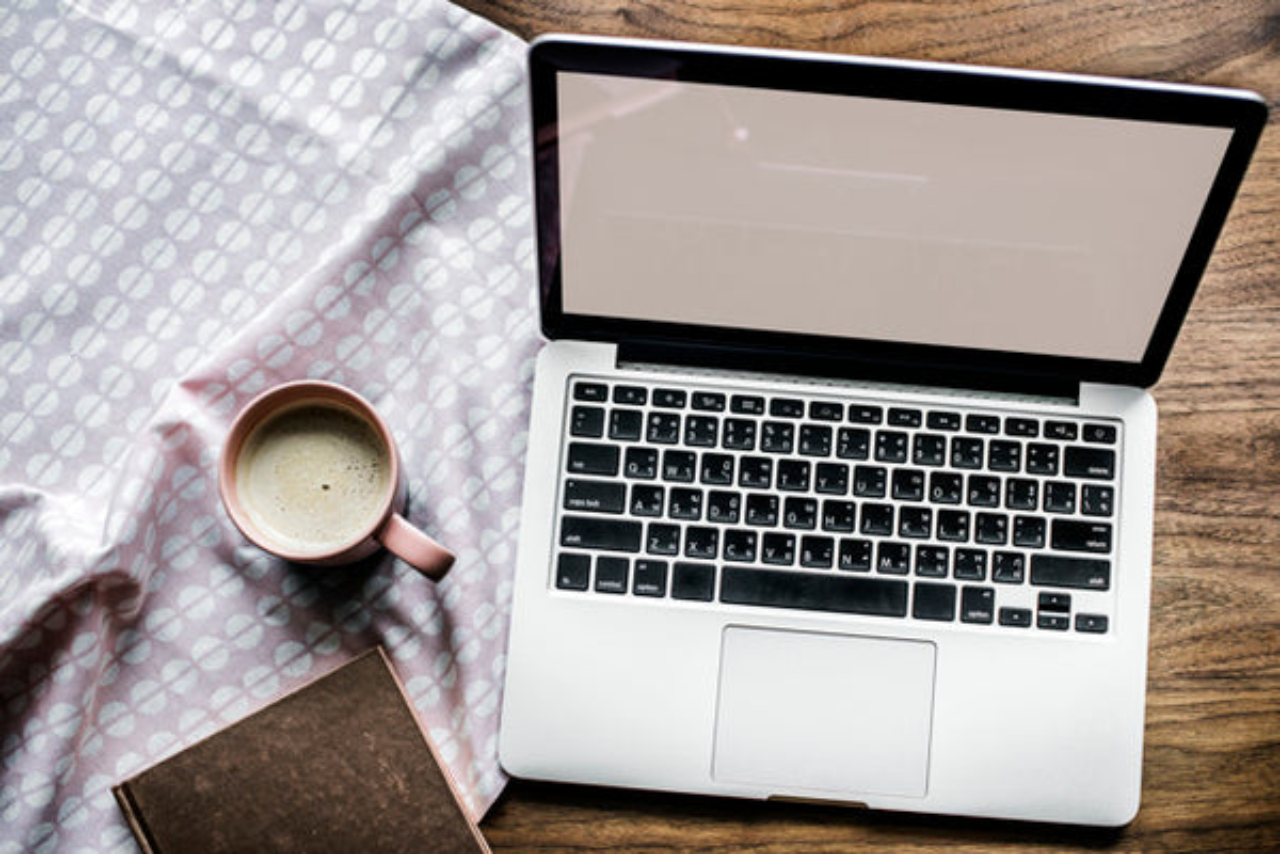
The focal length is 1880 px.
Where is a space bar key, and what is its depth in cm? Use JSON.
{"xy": [813, 592], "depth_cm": 91.5}
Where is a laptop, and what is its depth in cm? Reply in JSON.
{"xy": [852, 421], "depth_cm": 92.4}
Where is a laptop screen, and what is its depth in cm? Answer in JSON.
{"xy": [880, 210], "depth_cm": 86.3}
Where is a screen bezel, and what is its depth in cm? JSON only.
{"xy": [882, 88], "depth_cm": 79.6}
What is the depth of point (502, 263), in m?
0.971
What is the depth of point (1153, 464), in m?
0.921
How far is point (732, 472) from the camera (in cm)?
91.8
